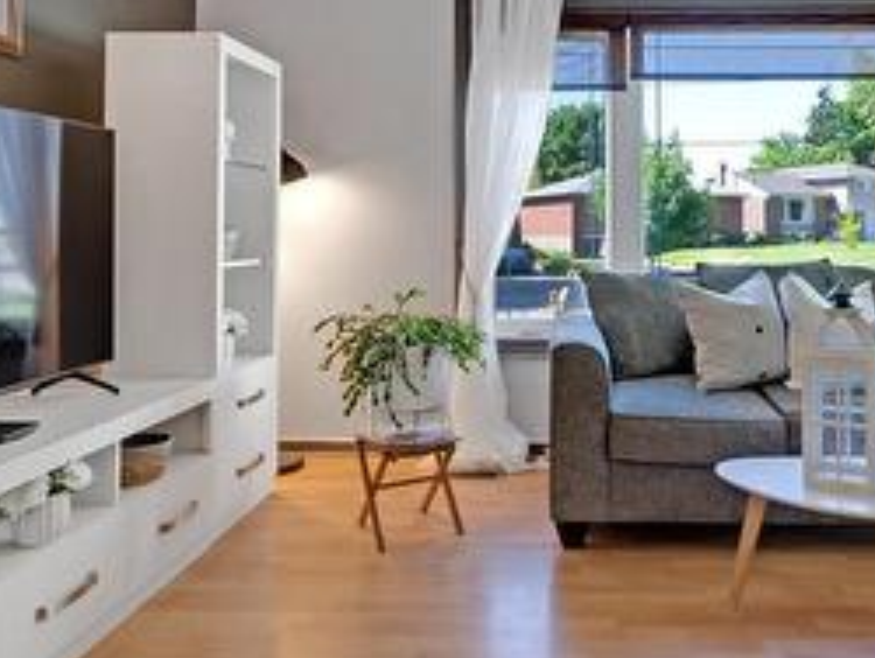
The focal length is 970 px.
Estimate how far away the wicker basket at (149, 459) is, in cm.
285.6
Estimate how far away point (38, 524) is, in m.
2.261
